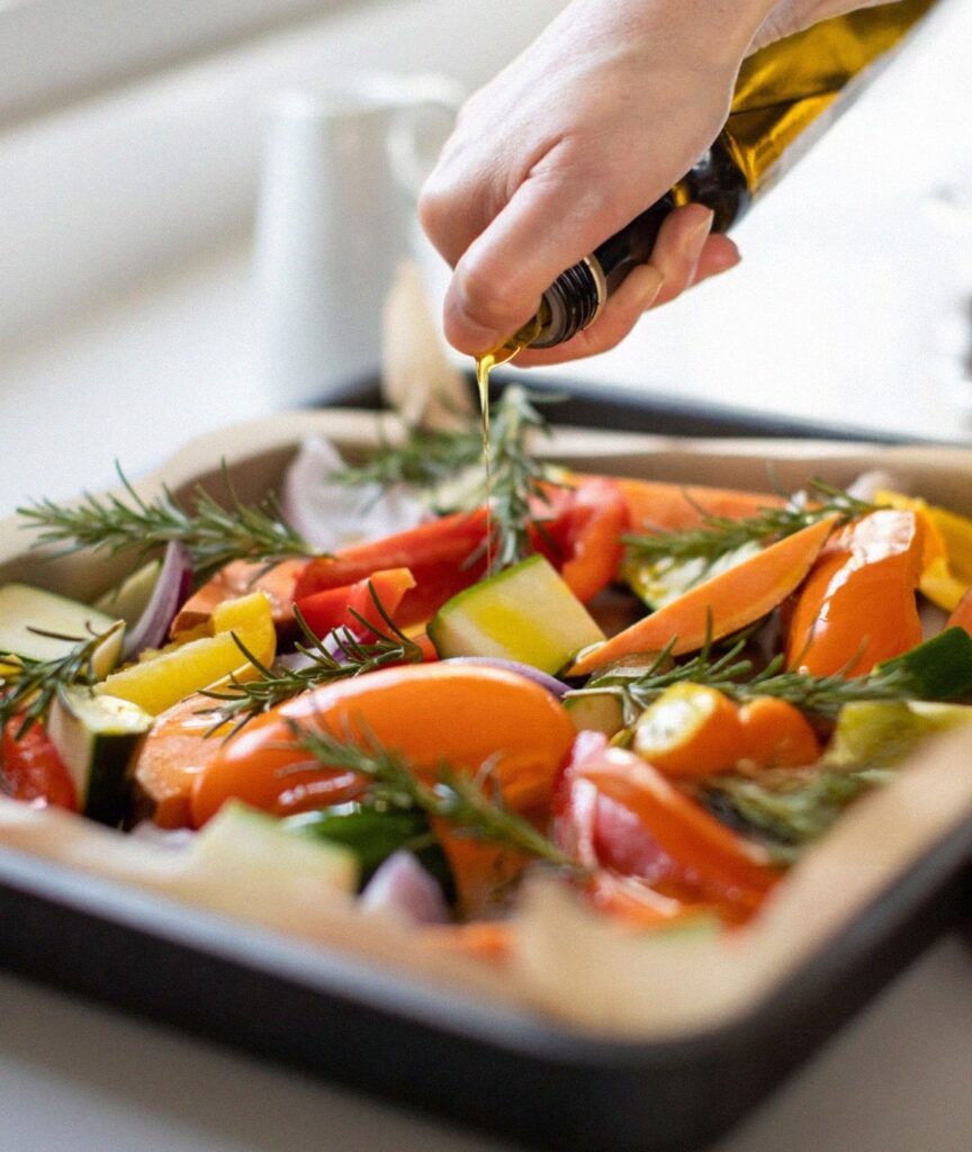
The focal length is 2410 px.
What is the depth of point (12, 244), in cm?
119.1
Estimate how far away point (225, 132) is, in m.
1.352
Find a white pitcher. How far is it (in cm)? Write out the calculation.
Position in the image: (339, 223)
Edge pixels: (290, 404), (378, 78)
Apparent size = √((378 - 290)² + (404 - 78)²) = 338 px
True size ≈ 15.2 cm
Depth = focal length · true size / apparent size = 2410 · 15.2 / 338 = 108.4 cm
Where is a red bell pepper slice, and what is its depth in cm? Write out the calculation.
Position in the image: (465, 550)
Edge pixels: (296, 585), (626, 523)
Apparent size = √((626 - 296)² + (585 - 523)²) = 336 px
True size ≈ 11.0 cm
Depth = focal length · true size / apparent size = 2410 · 11.0 / 336 = 78.9 cm
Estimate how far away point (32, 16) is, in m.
1.193
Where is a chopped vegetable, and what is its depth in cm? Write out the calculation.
Position in the image: (396, 726)
Edge pixels: (206, 767), (566, 716)
Apparent size = √((566 - 206)² + (767 - 716)²) = 364 px
True size ≈ 9.6 cm
Depth = focal length · true size / apparent size = 2410 · 9.6 / 364 = 63.6 cm
